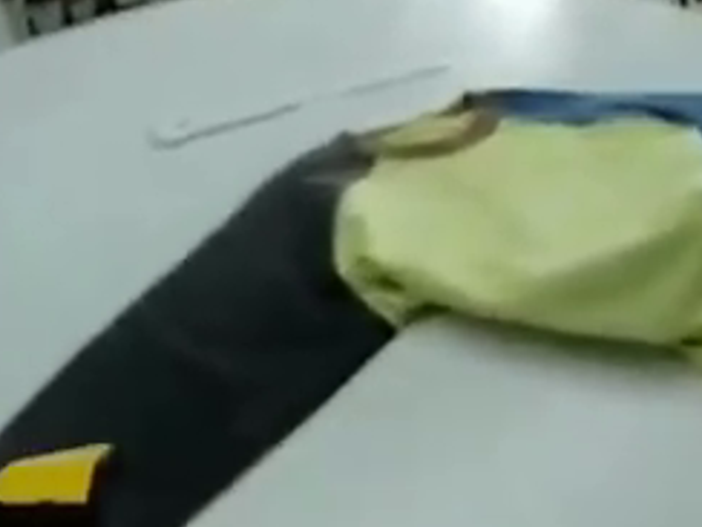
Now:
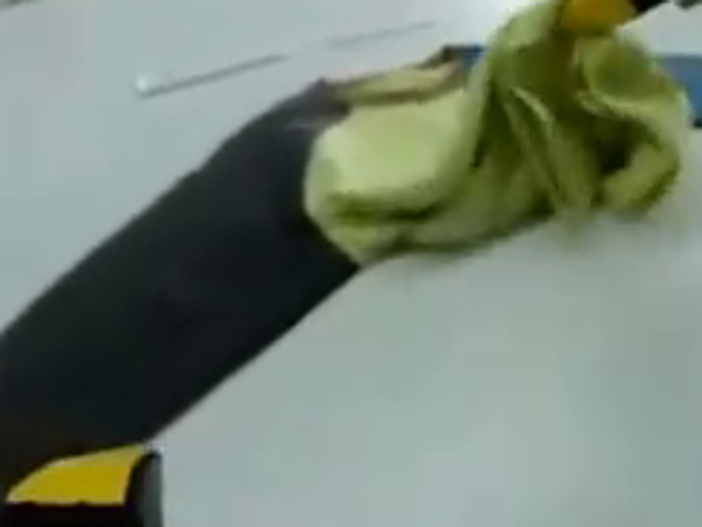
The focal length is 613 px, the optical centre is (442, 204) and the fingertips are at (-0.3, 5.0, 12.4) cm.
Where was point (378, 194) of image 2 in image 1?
[409, 252]
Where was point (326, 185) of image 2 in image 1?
[356, 244]
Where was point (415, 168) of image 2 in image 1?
[446, 224]
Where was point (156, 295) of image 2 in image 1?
[189, 358]
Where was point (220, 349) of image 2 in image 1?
[259, 418]
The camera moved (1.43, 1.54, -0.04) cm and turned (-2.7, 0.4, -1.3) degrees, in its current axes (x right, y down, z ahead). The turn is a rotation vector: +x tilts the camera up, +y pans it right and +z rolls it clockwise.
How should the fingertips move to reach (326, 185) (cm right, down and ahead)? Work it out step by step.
Match in image 1: (356, 244)
Lens distortion: small
Corrected for the turn = (356, 244) rotated by (2.7, -0.4, 1.3) degrees = (351, 213)
Disparity in y = 213 - 185 = 28 px
Pixels from centre = 213 - 204 = 9 px
Depth = (focal length · move down - pixels from centre · move ahead) / disparity = (613 · 1.54 - 9 · (-0.04)) / 28 = (944.02 - (-0.36)) / 28 = 944.38 / 28 = 33.7 cm
Right of the camera = (x - centre x) · depth / focal length = (326 - 442) · 33.7 / 613 = -6.4 cm
Down from the camera = (y - centre y) · depth / focal length = (185 - 204) · 33.7 / 613 = -1.0 cm
Offset = (right, down, depth) - fingertips = (-6.4, -1.0, 33.7) - (-0.3, 5.0, 12.4) = (-6.1, -6.0, 21.3) cm
Would the fingertips close on that exact spot? no
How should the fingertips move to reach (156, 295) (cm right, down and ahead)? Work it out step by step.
Match in image 1: (189, 358)
Lens distortion: too large to triangulate
Estimated depth ≈ 27.5 cm
Right of the camera ≈ -14.0 cm
Down from the camera ≈ 4.5 cm
Offset = (right, down, depth) - fingertips = (-14.0, 4.5, 27.5) - (-0.3, 5.0, 12.4) = (-13.7, -0.5, 15.1) cm
Would the fingertips close on that exact spot? no
